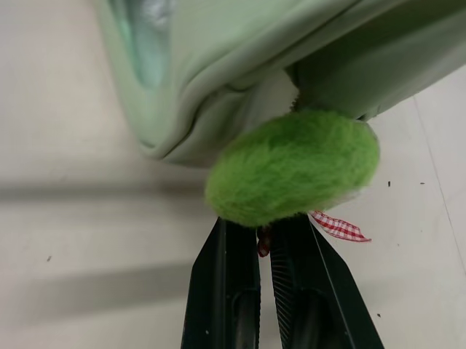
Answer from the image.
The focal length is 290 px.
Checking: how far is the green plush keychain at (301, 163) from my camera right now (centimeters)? 5.6cm.
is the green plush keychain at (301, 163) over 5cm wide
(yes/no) no
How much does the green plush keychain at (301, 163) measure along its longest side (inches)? Around 1.6in long.
